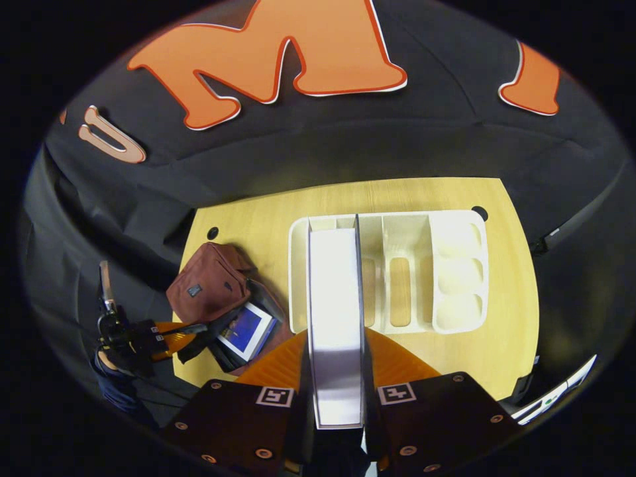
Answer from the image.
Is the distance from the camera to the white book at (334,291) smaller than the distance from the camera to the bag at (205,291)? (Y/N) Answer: Y
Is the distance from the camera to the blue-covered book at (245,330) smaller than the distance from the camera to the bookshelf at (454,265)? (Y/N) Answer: N
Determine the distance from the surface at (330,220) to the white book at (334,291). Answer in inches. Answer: roughly 10.1in
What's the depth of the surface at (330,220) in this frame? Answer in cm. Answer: roughly 37.3cm
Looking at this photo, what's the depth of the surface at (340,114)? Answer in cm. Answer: roughly 29.3cm
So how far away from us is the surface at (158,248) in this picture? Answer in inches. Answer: roughly 26.7in
